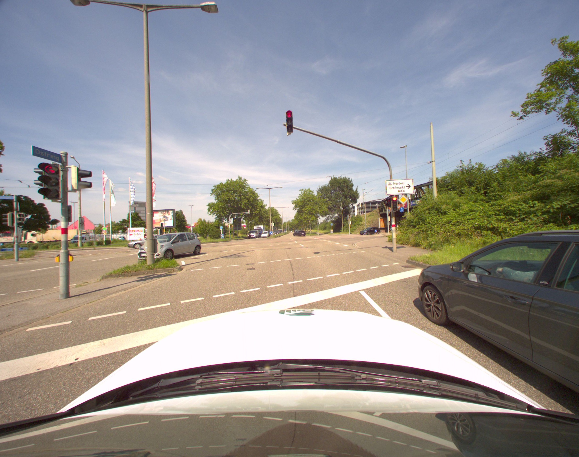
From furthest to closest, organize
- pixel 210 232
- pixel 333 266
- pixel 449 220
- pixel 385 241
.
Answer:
pixel 210 232 → pixel 385 241 → pixel 449 220 → pixel 333 266

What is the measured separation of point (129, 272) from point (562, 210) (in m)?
16.2

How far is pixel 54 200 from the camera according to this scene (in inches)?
194

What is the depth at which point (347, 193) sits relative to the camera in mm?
62760

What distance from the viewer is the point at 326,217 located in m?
65.6

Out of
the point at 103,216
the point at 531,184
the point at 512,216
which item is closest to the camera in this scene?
the point at 512,216

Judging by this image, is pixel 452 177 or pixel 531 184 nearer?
pixel 531 184

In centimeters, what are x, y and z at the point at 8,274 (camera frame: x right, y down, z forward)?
(-1260, 205, 958)

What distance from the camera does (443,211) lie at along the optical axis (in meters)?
15.6

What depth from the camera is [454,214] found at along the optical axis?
44.8 feet

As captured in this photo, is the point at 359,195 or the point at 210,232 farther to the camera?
the point at 359,195

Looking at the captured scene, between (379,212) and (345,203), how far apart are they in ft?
31.7

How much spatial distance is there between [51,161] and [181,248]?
8.20 meters

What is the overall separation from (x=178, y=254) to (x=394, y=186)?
42.0 feet

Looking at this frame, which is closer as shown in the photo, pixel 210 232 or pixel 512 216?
pixel 512 216

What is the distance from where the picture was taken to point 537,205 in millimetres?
9370

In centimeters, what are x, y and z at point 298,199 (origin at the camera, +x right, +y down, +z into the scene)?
(130, -753, 6004)

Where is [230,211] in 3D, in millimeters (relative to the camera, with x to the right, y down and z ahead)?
(-13847, -3466, 47792)

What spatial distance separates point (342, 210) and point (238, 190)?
31520 mm

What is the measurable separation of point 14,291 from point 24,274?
4.63 meters

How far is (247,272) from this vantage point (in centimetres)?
767

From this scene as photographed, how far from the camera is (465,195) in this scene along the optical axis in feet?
53.2

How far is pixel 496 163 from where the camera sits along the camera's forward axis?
1744cm
